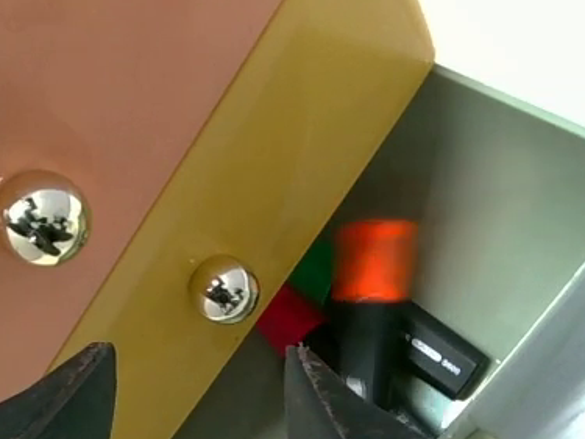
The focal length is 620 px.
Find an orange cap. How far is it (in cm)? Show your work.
Position in the image: (375, 264)
Edges: (373, 300), (376, 220)
Apparent size = sqrt((376 - 373)**2 + (300 - 220)**2) = 80 px
Real size ~ 3.4 cm
Depth = focal length * real size / apparent size = 620 * 3.4 / 80 = 26.4 cm
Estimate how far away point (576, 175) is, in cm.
20.2
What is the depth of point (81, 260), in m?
0.163
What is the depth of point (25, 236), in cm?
13.6
